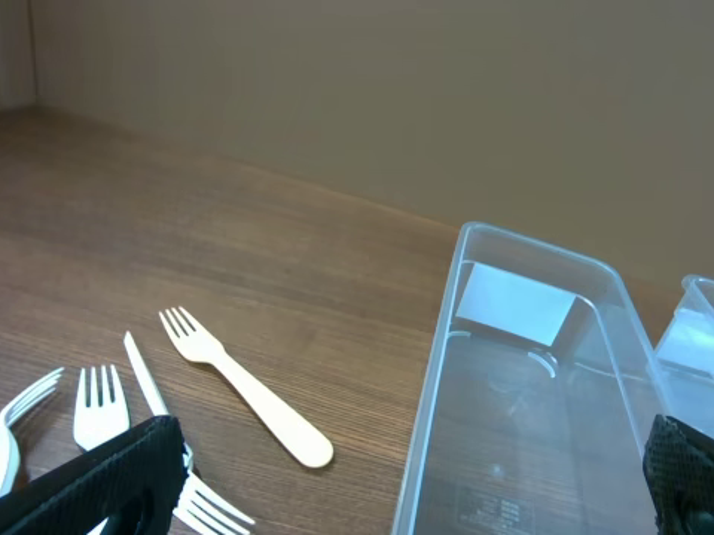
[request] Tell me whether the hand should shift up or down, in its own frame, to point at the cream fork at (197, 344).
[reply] down
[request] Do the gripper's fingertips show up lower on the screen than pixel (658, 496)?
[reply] no
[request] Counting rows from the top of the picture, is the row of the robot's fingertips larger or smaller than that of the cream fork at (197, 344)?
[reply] larger
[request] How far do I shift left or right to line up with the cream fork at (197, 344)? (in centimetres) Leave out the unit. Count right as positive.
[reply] -15.2
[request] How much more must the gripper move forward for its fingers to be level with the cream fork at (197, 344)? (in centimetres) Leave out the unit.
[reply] 20.4
